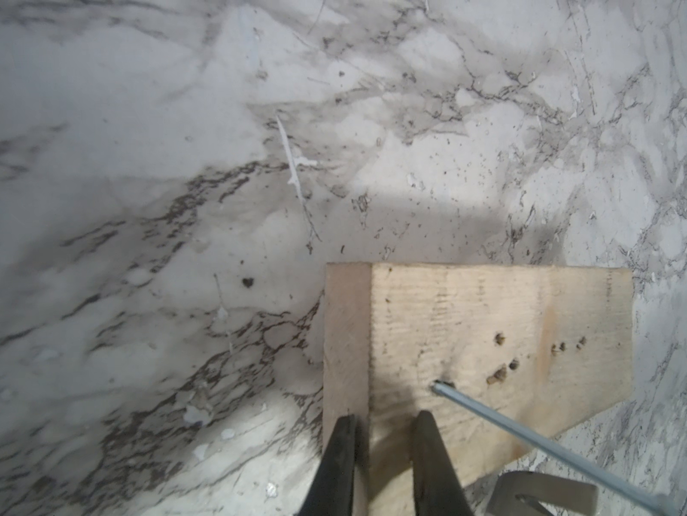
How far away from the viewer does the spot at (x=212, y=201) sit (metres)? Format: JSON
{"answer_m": 0.09}
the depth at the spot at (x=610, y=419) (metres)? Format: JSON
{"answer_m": 0.21}
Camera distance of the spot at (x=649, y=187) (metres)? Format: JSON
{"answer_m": 0.22}
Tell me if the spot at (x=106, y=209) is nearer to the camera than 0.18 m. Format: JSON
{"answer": true}
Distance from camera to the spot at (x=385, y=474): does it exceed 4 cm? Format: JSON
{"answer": true}
